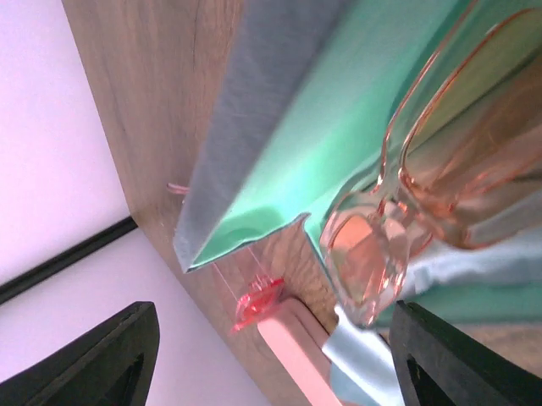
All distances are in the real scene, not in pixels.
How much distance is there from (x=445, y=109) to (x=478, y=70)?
15 millimetres

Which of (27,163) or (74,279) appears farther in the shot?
(74,279)

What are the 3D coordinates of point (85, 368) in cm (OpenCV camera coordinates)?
(-3.6, 3.2, 6.4)

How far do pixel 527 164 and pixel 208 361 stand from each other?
735mm

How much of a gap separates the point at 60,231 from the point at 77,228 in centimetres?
3.7

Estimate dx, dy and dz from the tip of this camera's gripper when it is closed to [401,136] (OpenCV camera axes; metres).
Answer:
(0.048, -0.060, 0.029)

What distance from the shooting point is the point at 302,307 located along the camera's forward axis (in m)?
0.275

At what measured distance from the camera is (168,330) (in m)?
0.727

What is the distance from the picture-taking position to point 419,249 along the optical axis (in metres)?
0.142

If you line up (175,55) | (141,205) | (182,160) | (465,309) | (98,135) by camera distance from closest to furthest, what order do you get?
(465,309), (175,55), (182,160), (98,135), (141,205)

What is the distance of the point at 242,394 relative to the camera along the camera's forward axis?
687 mm

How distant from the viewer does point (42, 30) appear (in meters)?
0.402

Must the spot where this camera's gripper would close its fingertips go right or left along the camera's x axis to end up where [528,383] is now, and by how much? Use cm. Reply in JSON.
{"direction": "right", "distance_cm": 4.1}

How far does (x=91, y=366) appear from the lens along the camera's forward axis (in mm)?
66

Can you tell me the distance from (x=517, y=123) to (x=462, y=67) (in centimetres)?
2.3

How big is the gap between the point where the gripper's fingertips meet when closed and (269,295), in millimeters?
205

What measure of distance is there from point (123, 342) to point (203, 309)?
0.628 meters

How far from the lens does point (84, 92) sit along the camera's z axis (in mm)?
498

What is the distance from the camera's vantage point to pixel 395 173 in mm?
135

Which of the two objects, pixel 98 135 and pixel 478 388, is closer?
pixel 478 388

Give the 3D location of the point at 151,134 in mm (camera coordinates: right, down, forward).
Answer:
(-130, -76, 362)

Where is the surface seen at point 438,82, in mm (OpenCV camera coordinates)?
(55, -39, 106)

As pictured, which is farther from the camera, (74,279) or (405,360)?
(74,279)

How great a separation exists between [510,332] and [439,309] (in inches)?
1.07

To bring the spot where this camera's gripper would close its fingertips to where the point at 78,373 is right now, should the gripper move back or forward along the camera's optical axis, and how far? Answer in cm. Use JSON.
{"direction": "back", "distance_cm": 3.3}

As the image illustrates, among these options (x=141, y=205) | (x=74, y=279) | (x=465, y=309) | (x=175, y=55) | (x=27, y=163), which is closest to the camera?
(x=465, y=309)

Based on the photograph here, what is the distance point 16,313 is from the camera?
2.257ft
